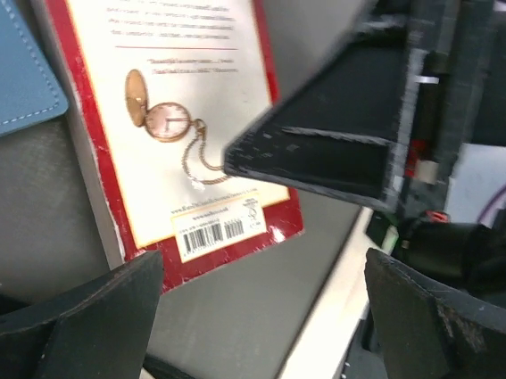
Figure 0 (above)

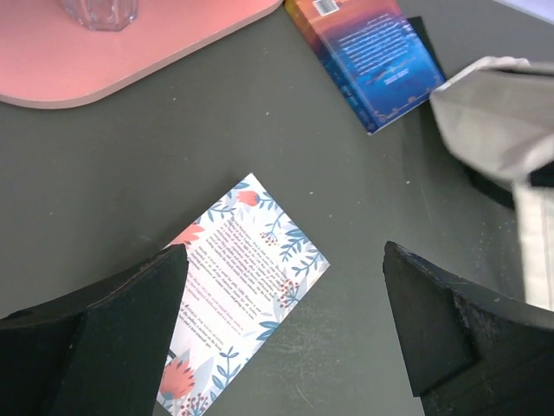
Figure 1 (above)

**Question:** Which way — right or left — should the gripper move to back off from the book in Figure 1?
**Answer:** left

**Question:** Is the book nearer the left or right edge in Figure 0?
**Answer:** left

